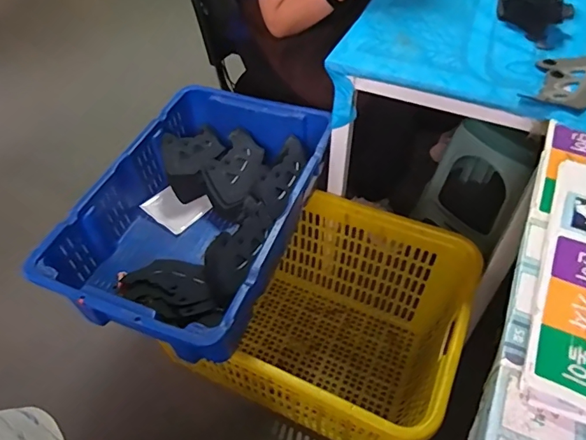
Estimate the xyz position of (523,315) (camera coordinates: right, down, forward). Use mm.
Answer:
(272, 114, 577)

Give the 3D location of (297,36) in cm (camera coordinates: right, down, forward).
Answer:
(1.1, -49.7, 128.4)

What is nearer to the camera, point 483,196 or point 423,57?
point 423,57

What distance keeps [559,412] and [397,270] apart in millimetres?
810

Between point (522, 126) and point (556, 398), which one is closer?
point (556, 398)

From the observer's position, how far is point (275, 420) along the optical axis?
4.111 ft

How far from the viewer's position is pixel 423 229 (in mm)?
1178

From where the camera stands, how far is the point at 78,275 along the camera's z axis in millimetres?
1032

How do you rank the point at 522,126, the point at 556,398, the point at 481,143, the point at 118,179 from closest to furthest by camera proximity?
the point at 556,398, the point at 522,126, the point at 118,179, the point at 481,143

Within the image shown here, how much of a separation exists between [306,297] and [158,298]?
60.8 centimetres

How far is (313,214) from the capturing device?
1.326 m

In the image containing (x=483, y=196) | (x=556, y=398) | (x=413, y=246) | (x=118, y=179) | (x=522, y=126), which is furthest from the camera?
(x=483, y=196)

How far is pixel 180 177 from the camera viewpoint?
3.855 feet

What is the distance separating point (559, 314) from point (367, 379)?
0.841 meters

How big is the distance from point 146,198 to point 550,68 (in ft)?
3.093

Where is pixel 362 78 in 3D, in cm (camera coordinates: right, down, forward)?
(13.6, -28.2, 95.0)

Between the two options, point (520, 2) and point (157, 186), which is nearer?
point (520, 2)

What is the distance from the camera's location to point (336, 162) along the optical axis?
120.4cm

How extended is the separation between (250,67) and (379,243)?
0.682 m

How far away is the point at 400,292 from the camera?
4.465ft

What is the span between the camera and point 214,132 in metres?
1.308

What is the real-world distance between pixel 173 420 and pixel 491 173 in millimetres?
1383

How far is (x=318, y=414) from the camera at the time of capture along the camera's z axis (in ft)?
3.783
